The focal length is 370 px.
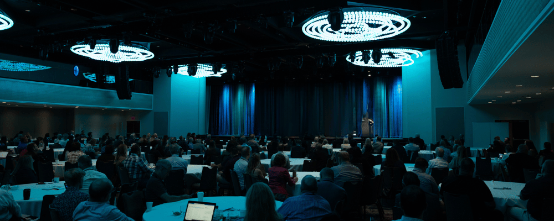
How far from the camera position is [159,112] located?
2348 centimetres

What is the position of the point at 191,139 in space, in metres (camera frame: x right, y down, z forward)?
(-3.27, 1.11, 13.94)

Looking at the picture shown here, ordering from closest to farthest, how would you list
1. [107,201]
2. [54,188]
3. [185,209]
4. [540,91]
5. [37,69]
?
[107,201]
[185,209]
[54,188]
[540,91]
[37,69]

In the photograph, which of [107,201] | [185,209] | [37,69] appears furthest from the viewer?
[37,69]

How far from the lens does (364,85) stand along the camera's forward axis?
23.0 m

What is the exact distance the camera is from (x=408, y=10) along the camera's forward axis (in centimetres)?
1100

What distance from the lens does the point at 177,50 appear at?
18.4 m

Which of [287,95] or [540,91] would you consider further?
[287,95]

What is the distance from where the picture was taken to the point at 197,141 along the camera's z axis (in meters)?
13.2

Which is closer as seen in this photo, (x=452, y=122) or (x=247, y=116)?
(x=452, y=122)

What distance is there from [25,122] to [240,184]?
2151 centimetres

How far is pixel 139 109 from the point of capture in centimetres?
2422

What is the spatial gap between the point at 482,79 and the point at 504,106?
27.1ft

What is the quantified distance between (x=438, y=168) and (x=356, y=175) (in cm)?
187

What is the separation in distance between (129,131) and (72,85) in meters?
6.40

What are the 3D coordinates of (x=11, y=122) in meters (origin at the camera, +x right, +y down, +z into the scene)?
(-15.57, 0.70, 21.39)

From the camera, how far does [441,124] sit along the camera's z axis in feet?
55.8

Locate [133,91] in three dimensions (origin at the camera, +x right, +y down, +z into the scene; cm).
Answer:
(-910, -121, 2311)

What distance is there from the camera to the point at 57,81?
20.2m

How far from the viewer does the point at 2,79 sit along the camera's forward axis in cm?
1733

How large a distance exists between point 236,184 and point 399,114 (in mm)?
17474

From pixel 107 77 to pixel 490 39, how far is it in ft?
70.6
